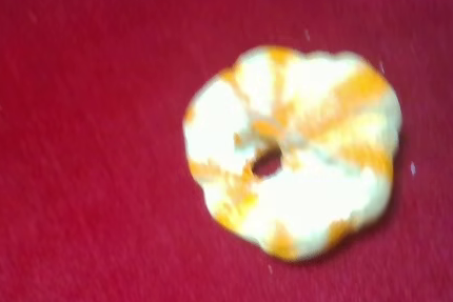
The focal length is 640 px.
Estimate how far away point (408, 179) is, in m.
0.345
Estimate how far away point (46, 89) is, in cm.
35.8
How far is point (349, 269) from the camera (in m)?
0.333
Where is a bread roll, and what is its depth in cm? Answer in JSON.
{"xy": [293, 149], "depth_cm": 32.0}
